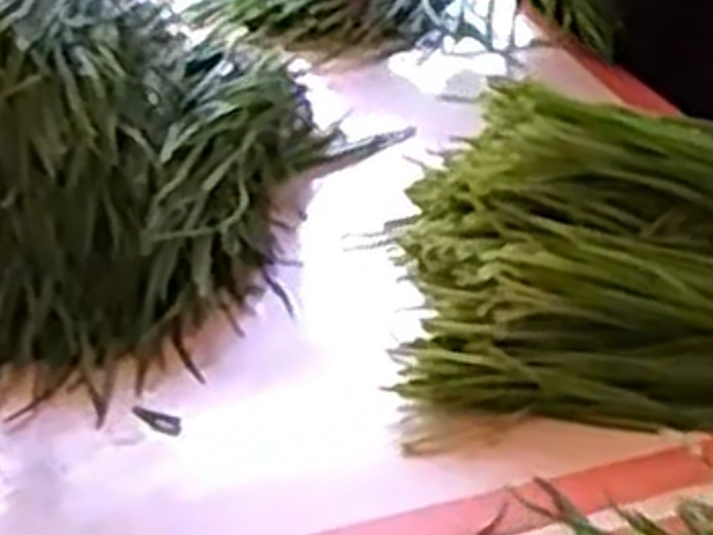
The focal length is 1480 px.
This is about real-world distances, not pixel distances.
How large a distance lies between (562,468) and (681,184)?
184 mm

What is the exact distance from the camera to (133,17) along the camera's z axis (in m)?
0.991

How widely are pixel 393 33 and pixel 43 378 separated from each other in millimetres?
538

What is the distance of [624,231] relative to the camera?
799mm

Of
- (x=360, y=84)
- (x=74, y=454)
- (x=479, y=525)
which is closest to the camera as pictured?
(x=479, y=525)

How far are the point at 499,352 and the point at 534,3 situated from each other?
51.7 cm

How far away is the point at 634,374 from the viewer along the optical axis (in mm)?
750

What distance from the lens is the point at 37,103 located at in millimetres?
883

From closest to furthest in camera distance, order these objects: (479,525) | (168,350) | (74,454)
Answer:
(479,525)
(74,454)
(168,350)

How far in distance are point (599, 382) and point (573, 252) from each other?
0.240 ft

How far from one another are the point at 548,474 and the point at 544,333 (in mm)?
83

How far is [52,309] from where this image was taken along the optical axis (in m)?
0.834

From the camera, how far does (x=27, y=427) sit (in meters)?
0.769

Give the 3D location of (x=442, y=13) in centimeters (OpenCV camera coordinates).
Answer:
(7.4, -21.9, 127.7)

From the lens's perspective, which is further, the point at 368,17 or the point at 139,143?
the point at 368,17

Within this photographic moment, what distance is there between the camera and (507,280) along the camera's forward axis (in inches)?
30.66

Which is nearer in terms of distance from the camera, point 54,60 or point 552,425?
point 552,425

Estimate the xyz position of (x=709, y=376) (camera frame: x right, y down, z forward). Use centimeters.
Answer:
(18.0, 5.6, 74.2)

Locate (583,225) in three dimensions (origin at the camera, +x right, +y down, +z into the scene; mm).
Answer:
(123, -23, 798)

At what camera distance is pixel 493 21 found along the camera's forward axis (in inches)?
48.41

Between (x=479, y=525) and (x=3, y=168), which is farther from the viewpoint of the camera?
(x=3, y=168)

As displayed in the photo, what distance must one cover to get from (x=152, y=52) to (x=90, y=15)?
0.047 m

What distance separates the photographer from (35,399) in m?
0.794
